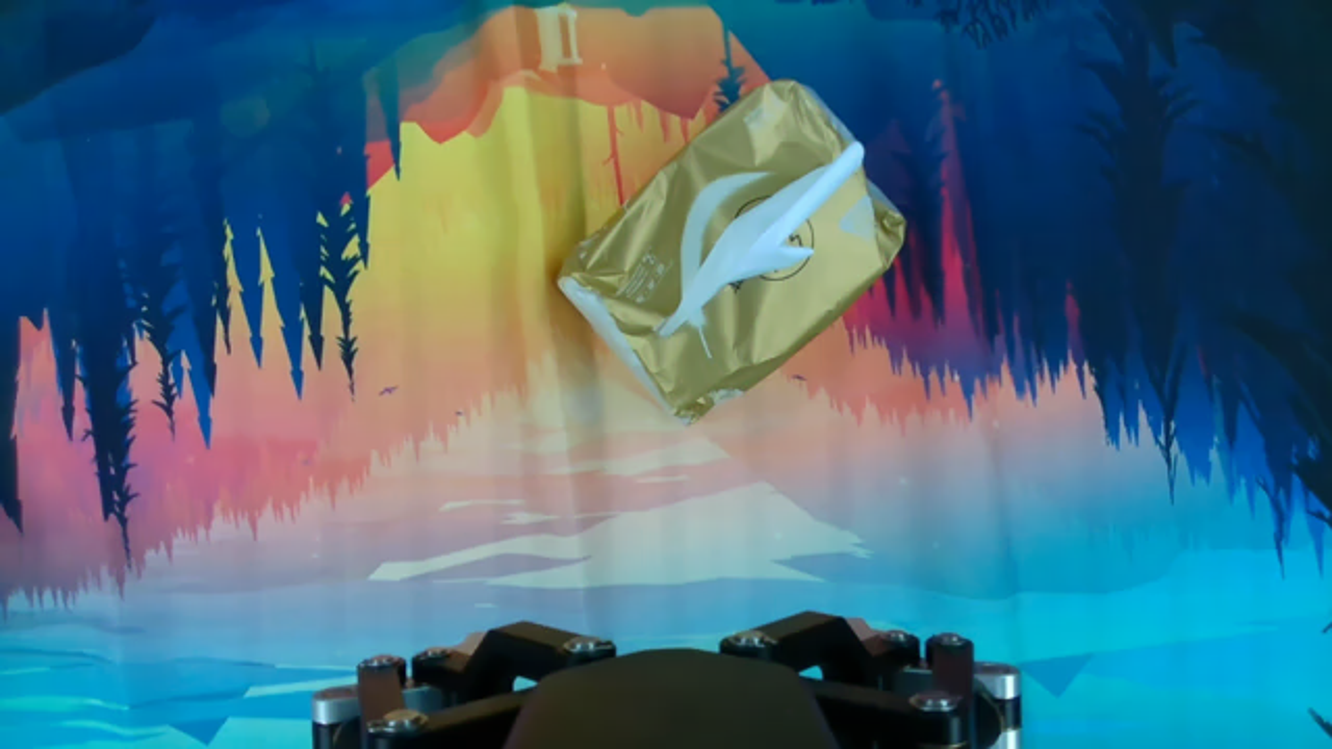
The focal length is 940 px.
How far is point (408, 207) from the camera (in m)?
0.435
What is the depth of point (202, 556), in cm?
43.6
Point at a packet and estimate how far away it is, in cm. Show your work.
Location: (752, 240)
Endpoints: (622, 359), (858, 144)
Size in the image = √((858 − 622)² + (359 − 144)²) = 319 px
Actual size ≈ 12.8 cm
Distance from the camera = focal length × actual size ÷ size in the image = 940 × 12.8 ÷ 319 = 37.7 cm
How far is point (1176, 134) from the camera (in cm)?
44.1
